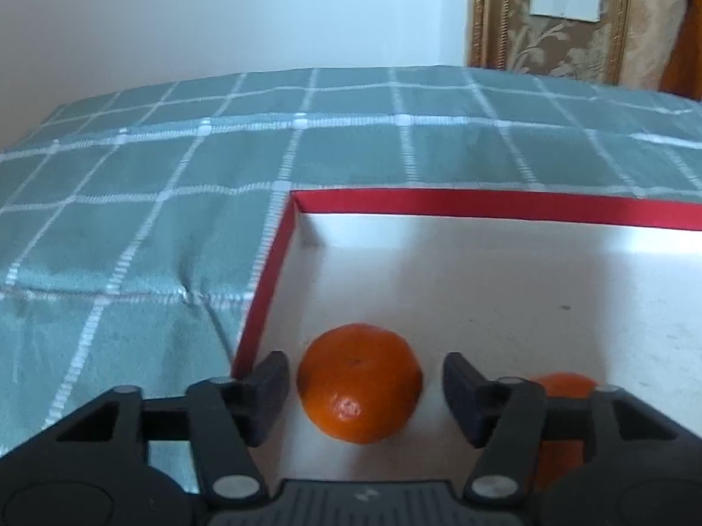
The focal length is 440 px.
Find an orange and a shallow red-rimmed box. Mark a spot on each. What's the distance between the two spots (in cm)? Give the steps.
Orange: pixel (360, 383), depth ≈ 12.9 cm
Shallow red-rimmed box: pixel (507, 203), depth ≈ 22.9 cm
Difference in the image plane ≈ 10.3 cm
Depth difference = 22.9 - 12.9 = 10.0 cm
Total distance = √(difference in the image plane² + depth difference²) = √(10.3² + 10.0²) = 14.4 cm
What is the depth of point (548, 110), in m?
0.416
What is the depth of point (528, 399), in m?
0.090
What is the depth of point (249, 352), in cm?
15.8
